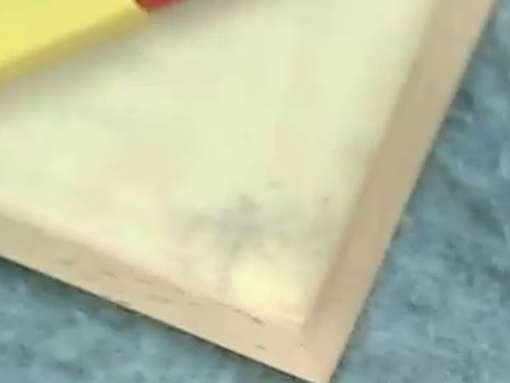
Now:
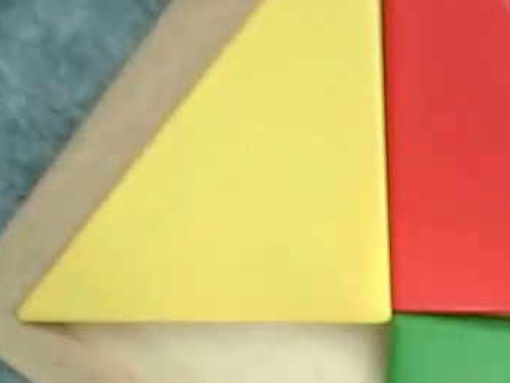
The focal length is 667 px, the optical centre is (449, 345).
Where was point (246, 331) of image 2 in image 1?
[40, 98]
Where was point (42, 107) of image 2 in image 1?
out of view
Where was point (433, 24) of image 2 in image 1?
out of view
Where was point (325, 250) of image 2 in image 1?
out of view
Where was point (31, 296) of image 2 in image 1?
out of view
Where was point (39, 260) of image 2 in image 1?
out of view
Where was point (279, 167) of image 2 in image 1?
out of view
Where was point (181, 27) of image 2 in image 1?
out of view
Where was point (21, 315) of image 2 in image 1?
out of view
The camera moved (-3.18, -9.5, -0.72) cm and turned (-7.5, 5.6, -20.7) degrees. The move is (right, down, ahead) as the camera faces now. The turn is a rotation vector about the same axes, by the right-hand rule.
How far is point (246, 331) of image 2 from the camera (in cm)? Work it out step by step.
Same point in image 1: (40, 98)
Lens distortion: small
Corrected for the turn = (40, 98) rotated by (7.5, -5.6, 20.7) degrees = (60, -190)
Parallax in y = -190 − 331 = -521 px
Pixels from centre = -190 − 345 = -535 px
Depth = (focal length × move down − pixels from centre × move ahead) / parallax = (667 × (-9.5) − (-535) × (-0.72)) / (-521) = (-6336.5 − 385.2) / (-521) = -6721.7 / (-521) = 12.9 cm
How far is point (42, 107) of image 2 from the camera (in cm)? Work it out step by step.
Same point in image 1: out of view, so can't triangulate
Depth by eye ≈ 11.6 cm
